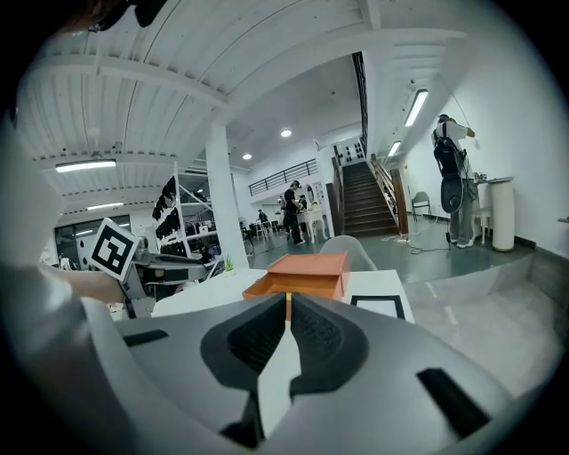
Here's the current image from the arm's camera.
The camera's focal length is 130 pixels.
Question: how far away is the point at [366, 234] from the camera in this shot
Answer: 9.3 ft, roughly.

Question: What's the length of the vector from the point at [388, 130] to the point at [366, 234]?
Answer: Best guess: 9.6 ft.

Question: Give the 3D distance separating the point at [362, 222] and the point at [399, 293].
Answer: roughly 10.8 ft

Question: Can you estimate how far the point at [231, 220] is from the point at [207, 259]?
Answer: Somewhere around 2.2 ft.

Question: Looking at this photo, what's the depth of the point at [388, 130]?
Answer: It's 8.6 ft away.

